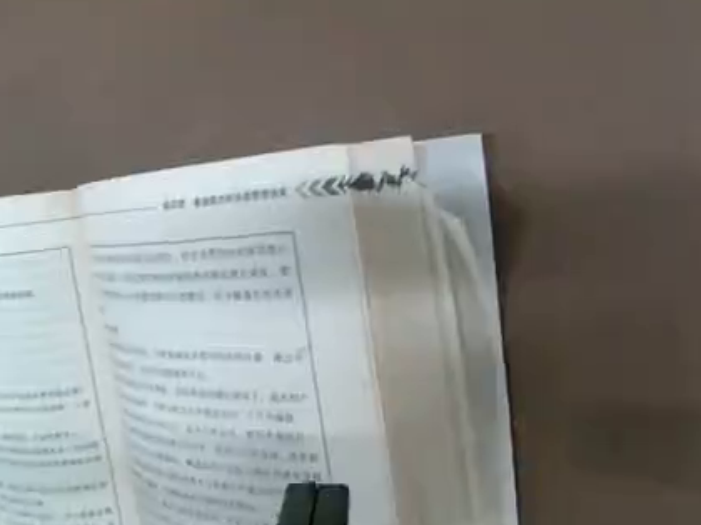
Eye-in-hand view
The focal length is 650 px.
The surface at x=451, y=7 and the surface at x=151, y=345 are 16.3 centimeters apart.
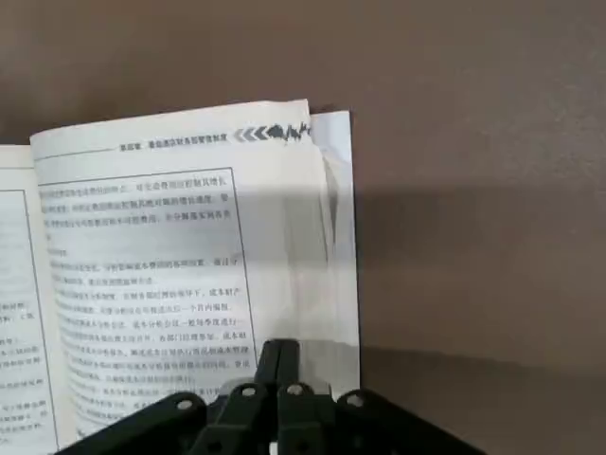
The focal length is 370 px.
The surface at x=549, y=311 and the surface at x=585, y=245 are 2.5 centimeters apart.
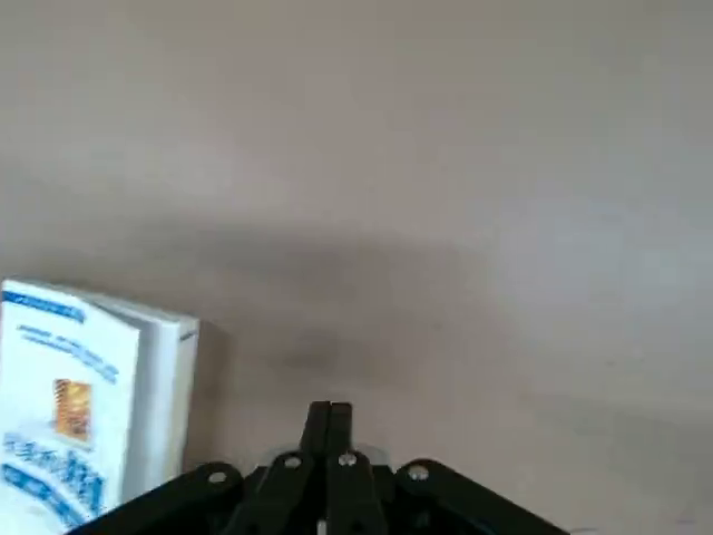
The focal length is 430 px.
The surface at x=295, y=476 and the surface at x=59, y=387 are 30.4 centimeters apart.
